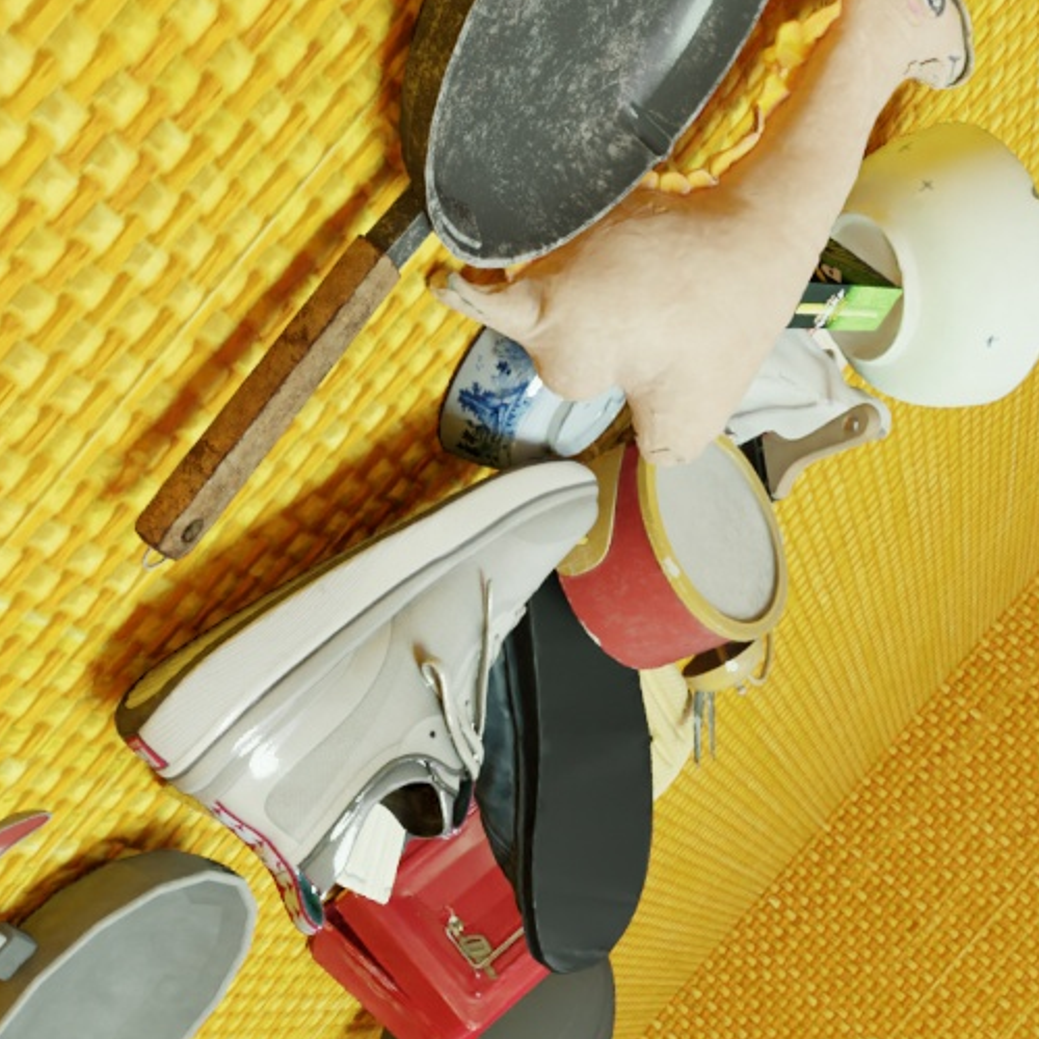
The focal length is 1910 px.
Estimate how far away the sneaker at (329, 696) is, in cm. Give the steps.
Edge pixels: (225, 826), (595, 478)
True size across the view ≈ 22.1 cm
Apparent size = √((595 - 225)² + (826 - 478)²) = 508 px
Depth = focal length × true size / apparent size = 1910 × 22.1 / 508 = 83.1 cm
